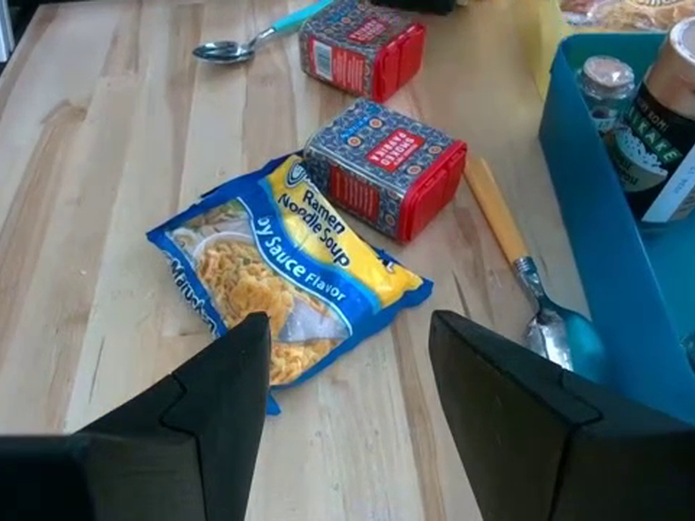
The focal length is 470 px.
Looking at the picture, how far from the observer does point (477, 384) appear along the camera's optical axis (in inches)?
3.33

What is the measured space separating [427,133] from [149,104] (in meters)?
0.242

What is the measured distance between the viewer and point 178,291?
0.283 m

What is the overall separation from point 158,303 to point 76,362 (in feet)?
0.182

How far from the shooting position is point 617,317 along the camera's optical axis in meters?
0.245

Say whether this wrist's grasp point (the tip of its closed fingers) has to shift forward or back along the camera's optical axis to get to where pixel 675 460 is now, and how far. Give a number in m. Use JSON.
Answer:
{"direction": "back", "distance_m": 0.064}

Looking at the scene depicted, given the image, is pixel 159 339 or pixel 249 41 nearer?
pixel 159 339

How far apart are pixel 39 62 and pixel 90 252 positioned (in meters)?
0.260

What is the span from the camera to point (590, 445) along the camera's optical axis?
57mm

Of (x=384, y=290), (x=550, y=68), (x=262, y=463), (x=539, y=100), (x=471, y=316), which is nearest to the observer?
(x=262, y=463)

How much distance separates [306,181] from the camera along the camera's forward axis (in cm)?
27.7

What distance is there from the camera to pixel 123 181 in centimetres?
33.8

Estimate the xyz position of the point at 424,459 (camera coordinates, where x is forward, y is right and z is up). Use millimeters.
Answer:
(231, 37, -96)

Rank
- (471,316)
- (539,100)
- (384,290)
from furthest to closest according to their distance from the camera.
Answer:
(539,100), (471,316), (384,290)

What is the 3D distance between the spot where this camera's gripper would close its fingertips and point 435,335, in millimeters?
17

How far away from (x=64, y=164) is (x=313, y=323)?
0.253 m

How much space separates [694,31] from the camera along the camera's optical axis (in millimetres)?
240

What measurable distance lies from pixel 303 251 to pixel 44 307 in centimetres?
16.6

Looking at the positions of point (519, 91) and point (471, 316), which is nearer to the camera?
point (471, 316)

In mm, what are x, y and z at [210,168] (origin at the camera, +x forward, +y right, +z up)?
(345, -102, 68)

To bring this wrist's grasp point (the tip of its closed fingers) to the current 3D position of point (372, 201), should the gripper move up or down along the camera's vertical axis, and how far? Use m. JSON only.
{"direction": "up", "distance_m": 0.054}

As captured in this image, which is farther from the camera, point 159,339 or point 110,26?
point 110,26

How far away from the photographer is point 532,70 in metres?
0.408

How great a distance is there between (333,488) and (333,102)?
291 millimetres

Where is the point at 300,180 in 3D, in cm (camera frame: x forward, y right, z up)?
(28.0, -2.8, 4.8)

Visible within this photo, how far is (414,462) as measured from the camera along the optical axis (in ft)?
0.754

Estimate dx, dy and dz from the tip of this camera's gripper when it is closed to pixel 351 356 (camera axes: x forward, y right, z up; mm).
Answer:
(150, -1, -35)
